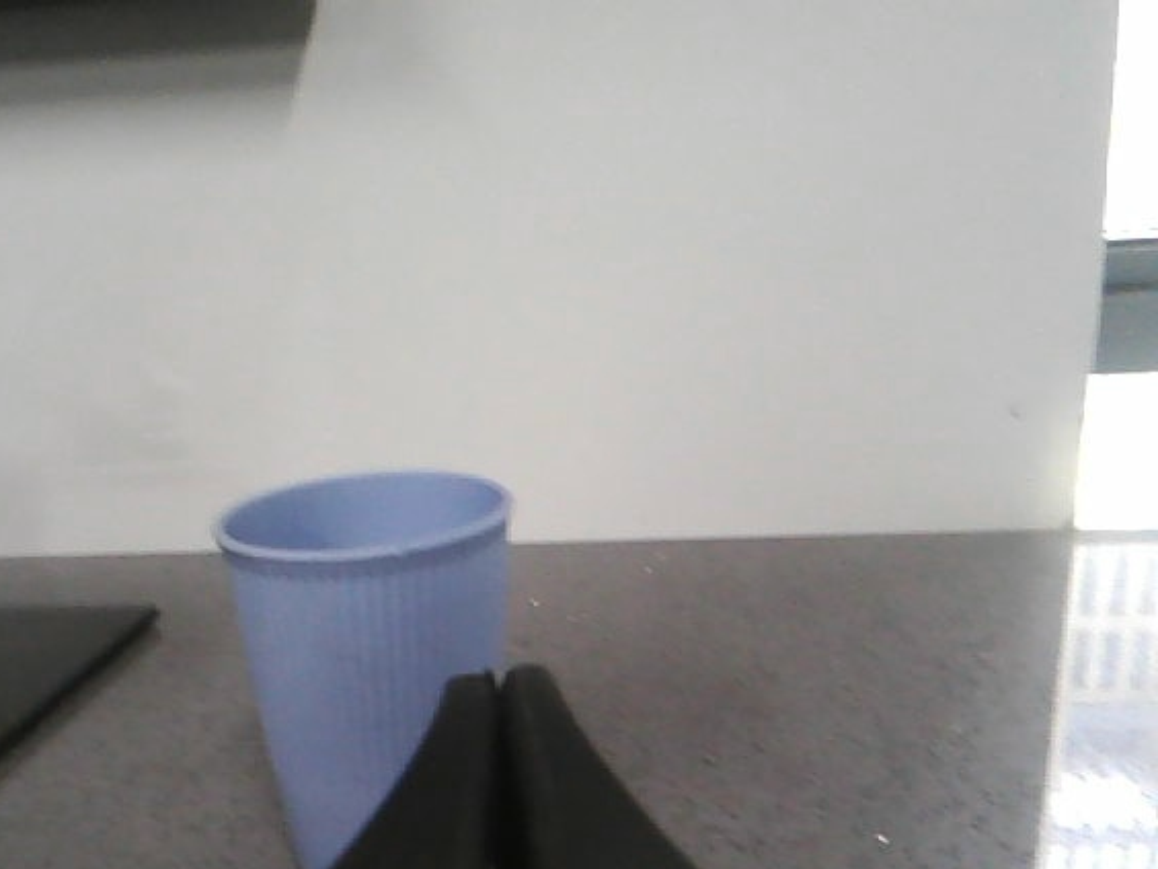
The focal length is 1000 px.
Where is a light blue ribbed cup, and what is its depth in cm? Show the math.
Position in the image: (370, 574)
Opposite edges: (257, 693), (504, 631)
Apparent span = √((504 − 257)² + (693 − 631)²) = 255 px
Physical span ≈ 6.9 cm
Depth = focal length × physical span ÷ apparent span = 1000 × 6.9 ÷ 255 = 27.1 cm
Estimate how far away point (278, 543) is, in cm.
30.5
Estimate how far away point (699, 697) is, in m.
0.39
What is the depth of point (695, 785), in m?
0.33
